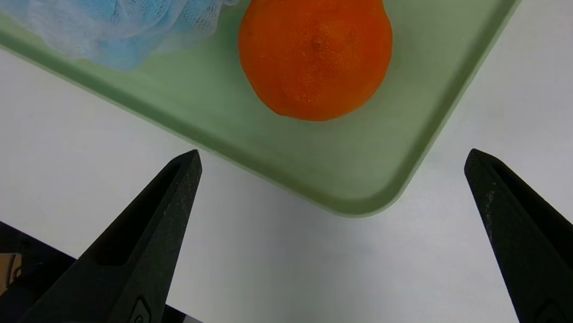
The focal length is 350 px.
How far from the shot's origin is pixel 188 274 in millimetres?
267

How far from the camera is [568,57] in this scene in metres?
0.188

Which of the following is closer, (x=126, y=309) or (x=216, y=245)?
(x=126, y=309)

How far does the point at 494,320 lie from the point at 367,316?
0.295 ft

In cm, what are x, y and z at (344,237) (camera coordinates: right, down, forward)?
(4.1, 5.3, 23.7)

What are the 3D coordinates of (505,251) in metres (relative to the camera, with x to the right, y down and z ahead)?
(0.060, 0.025, 0.090)

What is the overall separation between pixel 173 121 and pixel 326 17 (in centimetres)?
13.8

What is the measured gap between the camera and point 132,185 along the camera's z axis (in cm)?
25.5

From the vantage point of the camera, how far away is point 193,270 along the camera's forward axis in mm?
265

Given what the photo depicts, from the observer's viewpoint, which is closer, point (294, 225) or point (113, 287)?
point (113, 287)

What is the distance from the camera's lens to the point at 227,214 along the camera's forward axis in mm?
248

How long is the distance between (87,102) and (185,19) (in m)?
0.134

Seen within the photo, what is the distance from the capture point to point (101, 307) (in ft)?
0.207

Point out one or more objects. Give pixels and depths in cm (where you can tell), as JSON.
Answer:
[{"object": "orange fruit", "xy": [315, 48], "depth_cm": 14.1}, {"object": "light-blue mesh pouf", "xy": [109, 19]}]

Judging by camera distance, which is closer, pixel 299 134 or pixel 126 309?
pixel 126 309

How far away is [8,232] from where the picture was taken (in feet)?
0.970

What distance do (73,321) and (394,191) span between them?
0.194 meters

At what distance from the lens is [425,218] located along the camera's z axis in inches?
8.84
